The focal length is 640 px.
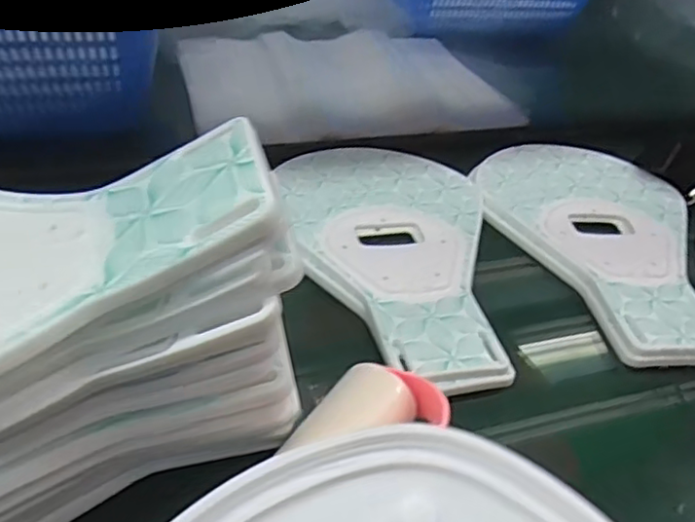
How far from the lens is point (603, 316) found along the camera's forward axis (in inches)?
16.84

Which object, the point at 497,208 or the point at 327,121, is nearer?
the point at 497,208

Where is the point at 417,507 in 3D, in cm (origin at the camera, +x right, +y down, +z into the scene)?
(1.4, 5.1, 13.2)

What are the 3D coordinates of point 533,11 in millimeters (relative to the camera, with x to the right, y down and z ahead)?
(243, -326, 840)

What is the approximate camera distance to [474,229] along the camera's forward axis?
0.484 m

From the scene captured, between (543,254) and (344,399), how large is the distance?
0.737 ft

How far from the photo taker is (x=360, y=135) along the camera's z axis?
23.64 inches

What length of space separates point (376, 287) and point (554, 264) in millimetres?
141

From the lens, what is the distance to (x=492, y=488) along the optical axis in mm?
133

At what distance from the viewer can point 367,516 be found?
0.129 metres

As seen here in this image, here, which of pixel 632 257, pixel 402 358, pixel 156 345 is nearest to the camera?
pixel 156 345

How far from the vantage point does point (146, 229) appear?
23.2 cm

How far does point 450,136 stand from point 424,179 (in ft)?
0.287

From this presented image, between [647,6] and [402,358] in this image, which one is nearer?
[402,358]

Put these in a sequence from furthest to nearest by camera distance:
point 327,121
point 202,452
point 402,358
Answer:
point 327,121, point 402,358, point 202,452

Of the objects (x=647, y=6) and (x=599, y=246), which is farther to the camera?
(x=647, y=6)

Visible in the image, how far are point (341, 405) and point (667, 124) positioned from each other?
923mm

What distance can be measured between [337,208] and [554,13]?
1.708 ft

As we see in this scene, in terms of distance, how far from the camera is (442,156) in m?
0.570

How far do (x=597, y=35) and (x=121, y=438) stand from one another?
126.0 cm

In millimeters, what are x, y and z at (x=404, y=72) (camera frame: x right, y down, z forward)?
(61, -202, 689)

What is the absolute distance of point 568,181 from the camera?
558 millimetres

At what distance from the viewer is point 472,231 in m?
0.480
